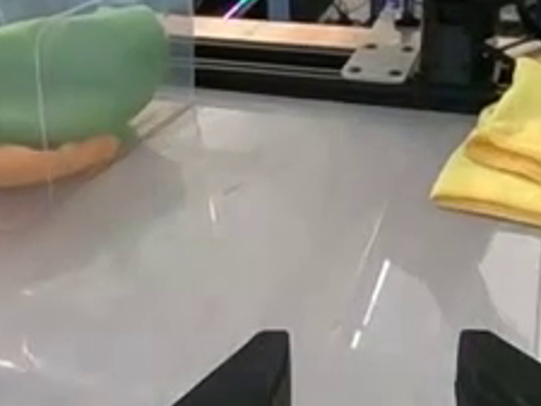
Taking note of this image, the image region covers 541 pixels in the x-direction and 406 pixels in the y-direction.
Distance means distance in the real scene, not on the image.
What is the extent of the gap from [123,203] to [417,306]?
0.202m

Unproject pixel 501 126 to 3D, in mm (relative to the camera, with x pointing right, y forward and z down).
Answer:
(148, 495, -49)

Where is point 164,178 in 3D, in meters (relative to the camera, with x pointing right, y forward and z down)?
(-0.069, 0.517, -0.015)

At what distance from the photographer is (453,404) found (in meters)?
0.327

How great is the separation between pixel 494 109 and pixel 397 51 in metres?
0.159

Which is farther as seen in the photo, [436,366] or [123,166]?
[123,166]

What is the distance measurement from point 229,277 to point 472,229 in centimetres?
14.4

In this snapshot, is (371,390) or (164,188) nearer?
(371,390)

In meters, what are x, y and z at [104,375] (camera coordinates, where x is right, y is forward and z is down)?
(-0.075, 0.355, 0.079)

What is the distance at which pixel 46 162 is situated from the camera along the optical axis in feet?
1.580

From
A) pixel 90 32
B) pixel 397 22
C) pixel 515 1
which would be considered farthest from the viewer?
pixel 397 22

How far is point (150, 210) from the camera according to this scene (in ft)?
1.586

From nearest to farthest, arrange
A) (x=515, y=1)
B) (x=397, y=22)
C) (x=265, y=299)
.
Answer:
(x=265, y=299) → (x=515, y=1) → (x=397, y=22)

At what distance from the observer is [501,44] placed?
64.5cm

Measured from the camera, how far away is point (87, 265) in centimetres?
43.4

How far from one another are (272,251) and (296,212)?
0.044 meters

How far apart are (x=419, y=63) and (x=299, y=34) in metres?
0.169

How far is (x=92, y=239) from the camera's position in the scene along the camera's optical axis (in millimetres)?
459

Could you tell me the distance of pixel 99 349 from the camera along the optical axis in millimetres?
372

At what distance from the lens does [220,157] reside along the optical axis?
542 millimetres

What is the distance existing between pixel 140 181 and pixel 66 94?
0.243 feet

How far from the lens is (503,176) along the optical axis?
0.471 m

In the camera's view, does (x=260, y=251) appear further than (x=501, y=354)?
Yes
